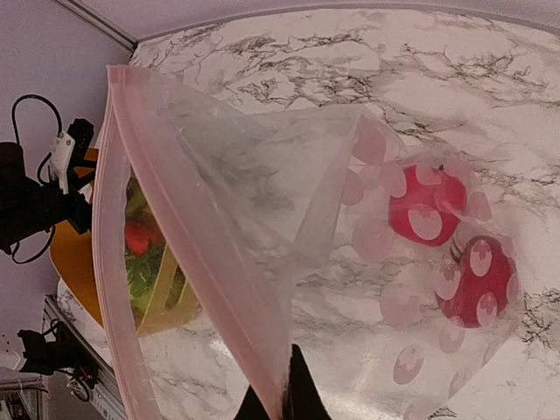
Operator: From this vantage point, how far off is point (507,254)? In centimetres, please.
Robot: approximately 23.8 centimetres
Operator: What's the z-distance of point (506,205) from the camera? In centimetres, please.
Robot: approximately 25.1 centimetres
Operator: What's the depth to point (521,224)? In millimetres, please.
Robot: approximately 240 millimetres
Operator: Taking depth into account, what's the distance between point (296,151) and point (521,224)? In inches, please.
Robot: approximately 11.1 inches
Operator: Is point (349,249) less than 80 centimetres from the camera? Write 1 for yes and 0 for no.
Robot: 1
